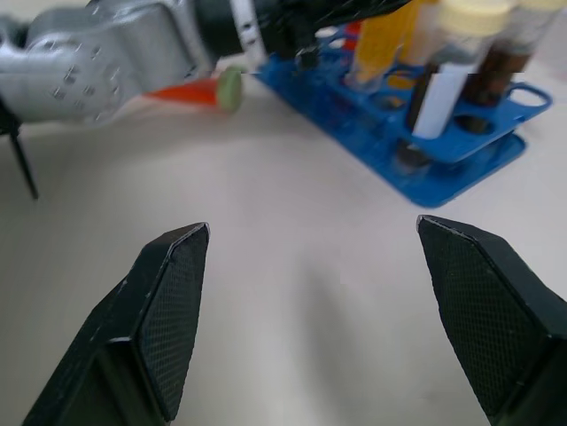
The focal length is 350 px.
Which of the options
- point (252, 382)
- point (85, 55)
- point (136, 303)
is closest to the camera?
point (136, 303)

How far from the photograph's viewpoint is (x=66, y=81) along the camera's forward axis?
0.196 meters

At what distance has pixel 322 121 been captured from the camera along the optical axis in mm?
295

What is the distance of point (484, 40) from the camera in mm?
189

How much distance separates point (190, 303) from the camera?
0.271 feet

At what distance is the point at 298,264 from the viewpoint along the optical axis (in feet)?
0.650

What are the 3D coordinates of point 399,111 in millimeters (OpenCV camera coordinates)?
(86, -72, 248)

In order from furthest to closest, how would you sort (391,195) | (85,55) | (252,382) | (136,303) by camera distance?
1. (391,195)
2. (85,55)
3. (252,382)
4. (136,303)

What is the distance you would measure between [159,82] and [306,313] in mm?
175

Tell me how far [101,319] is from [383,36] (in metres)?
0.276

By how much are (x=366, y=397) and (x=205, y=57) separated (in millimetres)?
219

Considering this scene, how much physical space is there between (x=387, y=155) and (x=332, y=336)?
0.149 metres

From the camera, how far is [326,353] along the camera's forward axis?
0.533 feet

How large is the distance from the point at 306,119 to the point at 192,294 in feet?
0.823

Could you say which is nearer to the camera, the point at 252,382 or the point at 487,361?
the point at 487,361

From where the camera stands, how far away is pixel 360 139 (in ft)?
0.901

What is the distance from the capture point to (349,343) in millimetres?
166

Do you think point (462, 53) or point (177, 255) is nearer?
point (177, 255)

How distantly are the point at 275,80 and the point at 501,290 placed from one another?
0.302m

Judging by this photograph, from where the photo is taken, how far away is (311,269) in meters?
0.196

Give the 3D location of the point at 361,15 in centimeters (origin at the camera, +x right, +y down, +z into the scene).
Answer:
(5.3, -12.6, 22.1)

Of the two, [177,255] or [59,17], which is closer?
[177,255]

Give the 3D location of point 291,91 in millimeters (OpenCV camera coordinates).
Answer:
(11, -110, 317)
